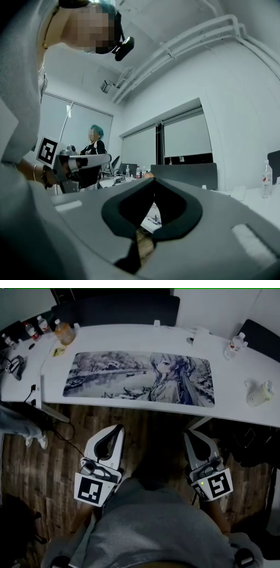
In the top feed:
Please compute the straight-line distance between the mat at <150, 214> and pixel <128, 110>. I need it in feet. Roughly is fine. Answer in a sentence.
As the crow flies, the mat at <150, 214> to pixel <128, 110> is 7 feet.
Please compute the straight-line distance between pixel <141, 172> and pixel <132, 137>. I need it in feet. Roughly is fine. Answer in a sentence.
As the crow flies, pixel <141, 172> to pixel <132, 137> is 3 feet.
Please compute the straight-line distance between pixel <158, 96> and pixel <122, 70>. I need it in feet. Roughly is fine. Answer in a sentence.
As the crow flies, pixel <158, 96> to pixel <122, 70> is 6 feet.
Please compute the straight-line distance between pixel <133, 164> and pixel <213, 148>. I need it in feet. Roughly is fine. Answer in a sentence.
As the crow flies, pixel <133, 164> to pixel <213, 148> is 4 feet.
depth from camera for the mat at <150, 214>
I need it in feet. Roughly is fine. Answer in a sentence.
In this image, the depth of the mat at <150, 214> is roughly 1 foot.
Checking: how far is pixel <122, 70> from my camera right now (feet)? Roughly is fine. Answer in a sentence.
In camera coordinates, pixel <122, 70> has a depth of 7 feet.
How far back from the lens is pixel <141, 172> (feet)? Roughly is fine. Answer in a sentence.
Pixel <141, 172> sits 4 feet from the camera.
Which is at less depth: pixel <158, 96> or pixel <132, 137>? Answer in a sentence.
Of pixel <158, 96> and pixel <132, 137>, the camera is closer to pixel <158, 96>.
